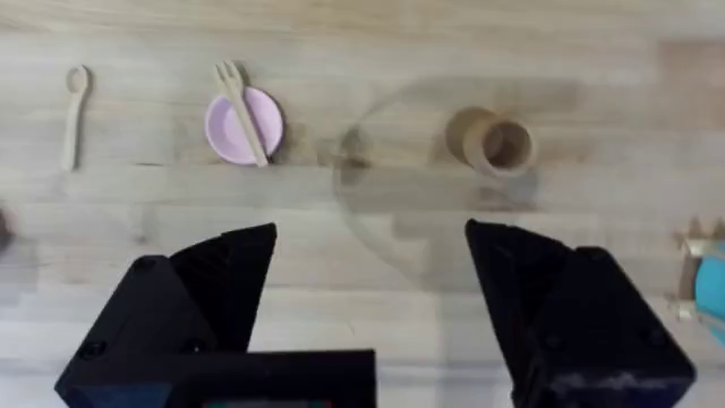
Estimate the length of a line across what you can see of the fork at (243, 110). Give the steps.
Actual size: about 10.3 cm
Opposite edges: (220, 62), (264, 151)
Size in pixels = sqrt((264 - 220)^2 + (151 - 62)^2) = 99 px
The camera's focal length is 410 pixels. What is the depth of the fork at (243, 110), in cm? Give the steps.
Depth = focal length * actual size / size in pixels = 410 * 10.3 / 99 = 42.7 cm
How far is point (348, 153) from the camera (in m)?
0.437
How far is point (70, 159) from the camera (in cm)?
44.4
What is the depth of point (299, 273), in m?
0.455
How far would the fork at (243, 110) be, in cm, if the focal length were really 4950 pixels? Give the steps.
Depth = focal length * actual size / size in pixels = 4950 * 10.3 / 99 = 515.0 cm
